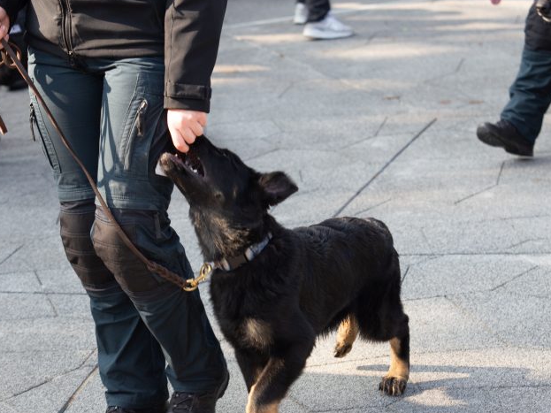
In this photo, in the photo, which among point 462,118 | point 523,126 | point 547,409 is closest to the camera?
point 547,409

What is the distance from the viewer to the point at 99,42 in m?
5.34

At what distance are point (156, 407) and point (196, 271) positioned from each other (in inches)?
105

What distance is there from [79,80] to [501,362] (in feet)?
7.19

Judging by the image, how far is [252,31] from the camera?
61.1 feet

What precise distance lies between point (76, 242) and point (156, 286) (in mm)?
333

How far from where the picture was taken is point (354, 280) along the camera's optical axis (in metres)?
6.40

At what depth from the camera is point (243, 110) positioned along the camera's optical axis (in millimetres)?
13851

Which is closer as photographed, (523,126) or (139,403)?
(139,403)

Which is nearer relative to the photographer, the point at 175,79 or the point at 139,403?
the point at 175,79

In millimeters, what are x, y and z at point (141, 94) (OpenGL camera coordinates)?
(-383, 322, -5313)

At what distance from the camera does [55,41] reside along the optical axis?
17.9ft

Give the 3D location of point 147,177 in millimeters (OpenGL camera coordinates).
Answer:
(-375, 85, -5420)

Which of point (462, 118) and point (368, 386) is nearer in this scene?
point (368, 386)

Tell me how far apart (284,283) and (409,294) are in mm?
2437

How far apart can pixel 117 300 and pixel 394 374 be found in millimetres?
1181

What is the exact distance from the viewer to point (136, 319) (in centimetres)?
609

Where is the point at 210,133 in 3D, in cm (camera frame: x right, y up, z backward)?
(-46, 51, -1295)

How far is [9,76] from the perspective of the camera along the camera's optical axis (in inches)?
486

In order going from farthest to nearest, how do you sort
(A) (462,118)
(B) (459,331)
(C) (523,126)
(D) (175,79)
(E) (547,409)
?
1. (A) (462,118)
2. (C) (523,126)
3. (B) (459,331)
4. (E) (547,409)
5. (D) (175,79)

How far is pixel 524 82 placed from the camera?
10.8 meters

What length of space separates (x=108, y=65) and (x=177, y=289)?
30.5 inches

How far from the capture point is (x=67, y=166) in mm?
5696
